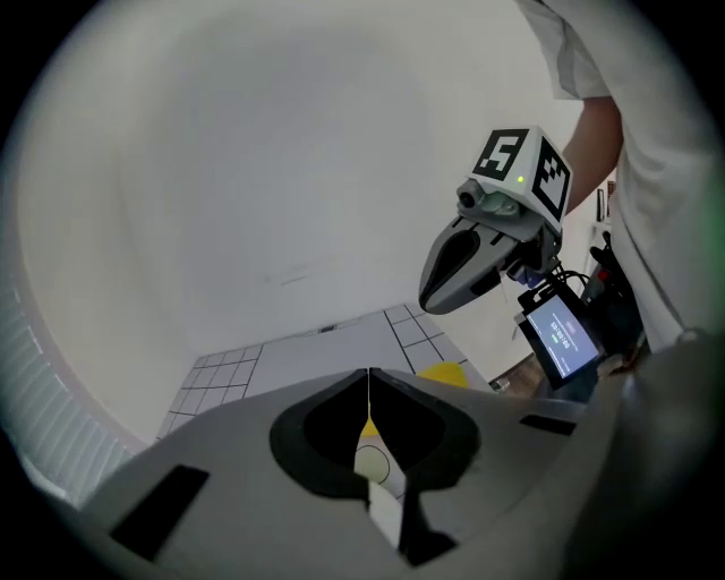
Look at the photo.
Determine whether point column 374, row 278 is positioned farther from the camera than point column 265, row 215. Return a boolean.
True

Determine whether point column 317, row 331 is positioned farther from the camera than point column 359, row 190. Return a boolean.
True

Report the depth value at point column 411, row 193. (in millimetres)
300

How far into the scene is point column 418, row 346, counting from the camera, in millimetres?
270

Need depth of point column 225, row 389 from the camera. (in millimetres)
249

